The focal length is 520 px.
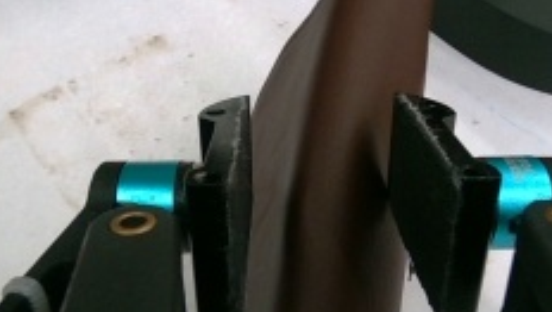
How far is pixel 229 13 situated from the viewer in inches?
9.97

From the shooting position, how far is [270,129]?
15.6cm

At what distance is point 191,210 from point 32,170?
14.6 cm

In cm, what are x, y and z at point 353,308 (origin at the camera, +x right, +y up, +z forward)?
(1.5, -3.0, 10.1)

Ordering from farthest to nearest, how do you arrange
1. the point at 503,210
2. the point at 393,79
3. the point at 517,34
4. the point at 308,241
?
1. the point at 517,34
2. the point at 393,79
3. the point at 308,241
4. the point at 503,210

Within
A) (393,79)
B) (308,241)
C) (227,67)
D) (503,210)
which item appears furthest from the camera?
(227,67)

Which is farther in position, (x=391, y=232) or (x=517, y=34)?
(x=517, y=34)

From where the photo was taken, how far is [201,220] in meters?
0.082

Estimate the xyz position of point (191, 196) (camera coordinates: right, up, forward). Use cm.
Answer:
(-1.3, -0.6, 8.1)

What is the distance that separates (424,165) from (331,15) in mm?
76

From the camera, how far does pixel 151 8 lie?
0.257 meters

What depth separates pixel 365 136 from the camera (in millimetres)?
123

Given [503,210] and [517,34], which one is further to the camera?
[517,34]

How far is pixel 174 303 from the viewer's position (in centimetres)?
6.0

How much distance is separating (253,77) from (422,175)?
0.145m

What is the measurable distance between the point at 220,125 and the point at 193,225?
0.084 feet

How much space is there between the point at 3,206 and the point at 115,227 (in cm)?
14.3

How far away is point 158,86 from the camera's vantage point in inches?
8.91

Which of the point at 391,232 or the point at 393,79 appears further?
the point at 393,79

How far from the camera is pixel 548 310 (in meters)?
0.066

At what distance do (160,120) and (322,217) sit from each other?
12.6 cm

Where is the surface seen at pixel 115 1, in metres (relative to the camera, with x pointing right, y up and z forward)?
(-0.080, 0.077, 0.261)

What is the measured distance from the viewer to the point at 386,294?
0.109 metres
